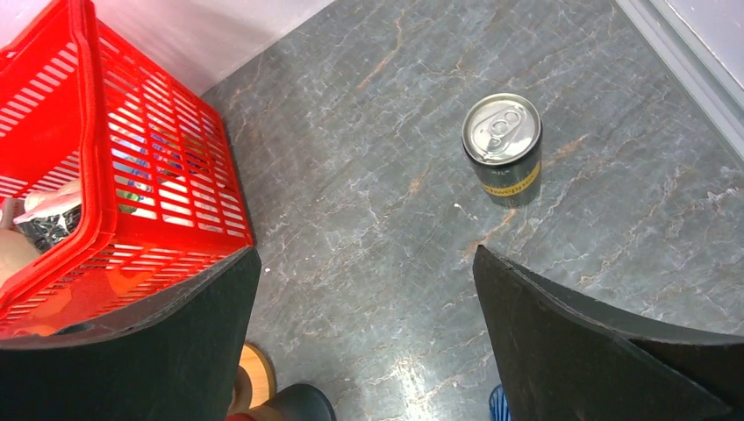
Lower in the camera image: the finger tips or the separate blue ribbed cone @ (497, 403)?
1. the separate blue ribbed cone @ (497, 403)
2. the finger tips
1. the separate blue ribbed cone @ (497, 403)
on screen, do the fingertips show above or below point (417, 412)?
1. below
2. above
2. above
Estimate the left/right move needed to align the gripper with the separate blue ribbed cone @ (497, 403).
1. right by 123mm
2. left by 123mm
1. right by 123mm
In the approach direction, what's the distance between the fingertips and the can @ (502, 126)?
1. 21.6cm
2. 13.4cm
2. 13.4cm
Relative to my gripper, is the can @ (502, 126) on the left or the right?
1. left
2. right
2. right
